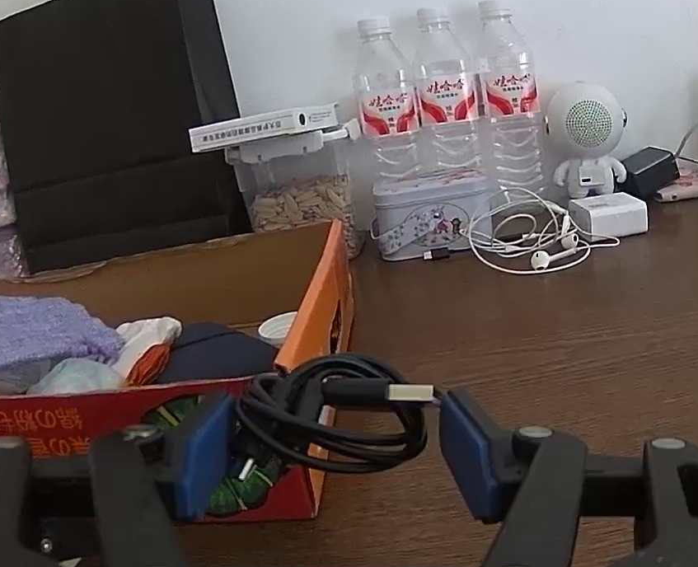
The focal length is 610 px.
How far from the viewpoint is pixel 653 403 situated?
265mm

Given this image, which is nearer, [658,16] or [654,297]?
[654,297]

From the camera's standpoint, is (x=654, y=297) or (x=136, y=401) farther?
(x=654, y=297)

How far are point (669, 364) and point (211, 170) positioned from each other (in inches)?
17.09

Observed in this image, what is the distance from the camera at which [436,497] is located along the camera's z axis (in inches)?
9.48

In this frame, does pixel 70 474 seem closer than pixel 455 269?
Yes

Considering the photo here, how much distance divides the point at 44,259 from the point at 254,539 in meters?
0.51

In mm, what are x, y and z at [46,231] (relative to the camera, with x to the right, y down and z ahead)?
(-333, -54, 616)

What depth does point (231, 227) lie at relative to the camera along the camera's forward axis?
1.924 feet

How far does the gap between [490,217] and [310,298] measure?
311mm

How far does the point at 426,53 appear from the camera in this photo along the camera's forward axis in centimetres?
58.9

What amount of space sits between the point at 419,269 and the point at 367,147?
15.8 centimetres

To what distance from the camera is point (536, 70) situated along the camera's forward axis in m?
0.61

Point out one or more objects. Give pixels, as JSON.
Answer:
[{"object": "coiled cable", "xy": [338, 419]}]

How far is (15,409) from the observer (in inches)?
9.02

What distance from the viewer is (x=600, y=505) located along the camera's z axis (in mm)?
91

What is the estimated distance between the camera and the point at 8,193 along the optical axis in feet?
2.02

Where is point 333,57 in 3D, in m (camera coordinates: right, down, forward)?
(-0.016, -0.243, 0.629)
